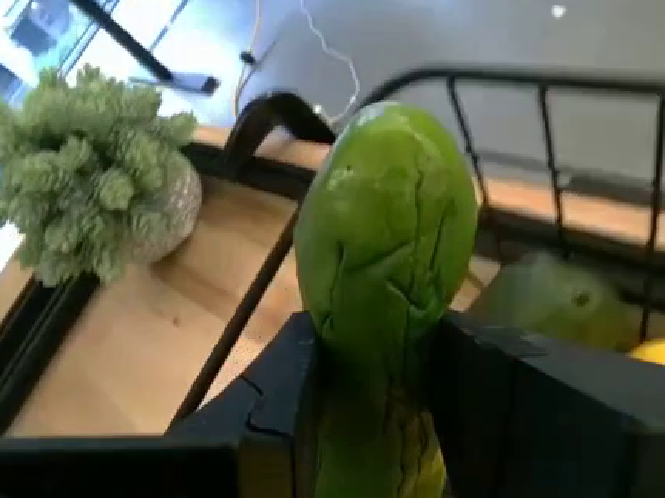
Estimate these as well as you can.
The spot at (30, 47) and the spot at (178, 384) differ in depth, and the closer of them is the spot at (178, 384).
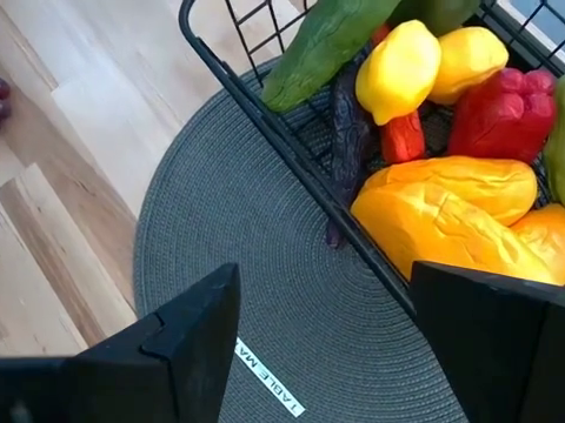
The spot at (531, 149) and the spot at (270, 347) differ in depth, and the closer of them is the spot at (531, 149).
